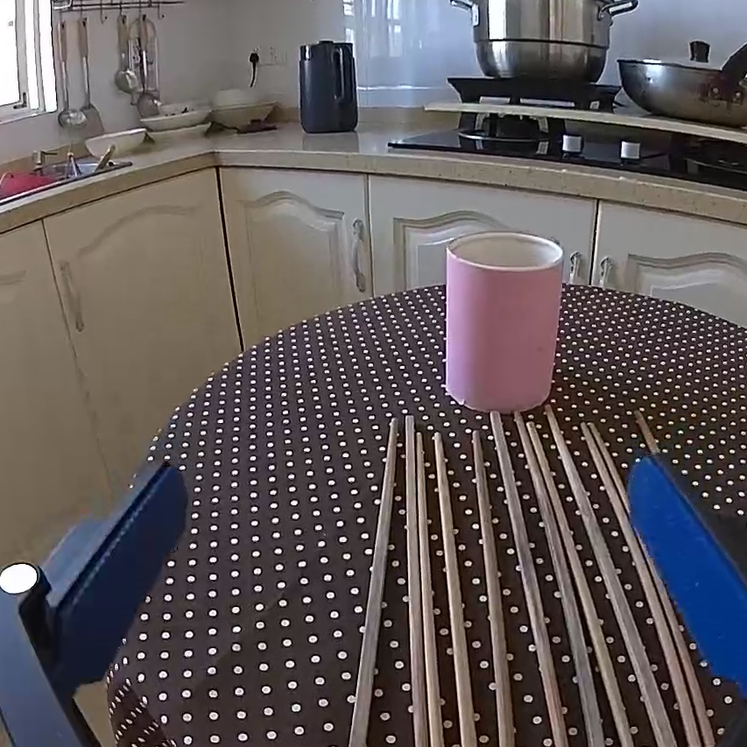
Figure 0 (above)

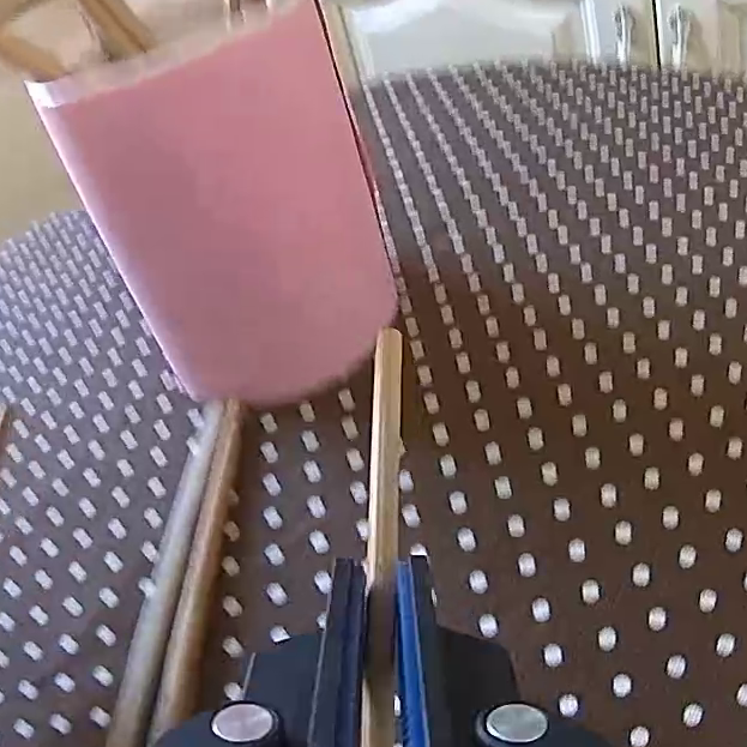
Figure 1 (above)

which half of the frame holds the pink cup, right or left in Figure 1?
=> Left.
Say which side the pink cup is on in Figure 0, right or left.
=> Right.
